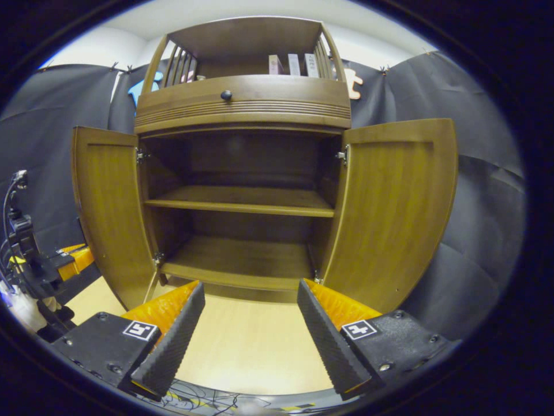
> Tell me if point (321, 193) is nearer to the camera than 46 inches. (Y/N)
Y
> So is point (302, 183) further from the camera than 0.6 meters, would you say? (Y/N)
Y
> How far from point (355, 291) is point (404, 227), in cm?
19.6 centimeters
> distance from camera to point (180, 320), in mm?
77 millimeters
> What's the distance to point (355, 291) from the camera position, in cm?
32.6 centimeters
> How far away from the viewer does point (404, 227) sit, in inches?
8.6 inches
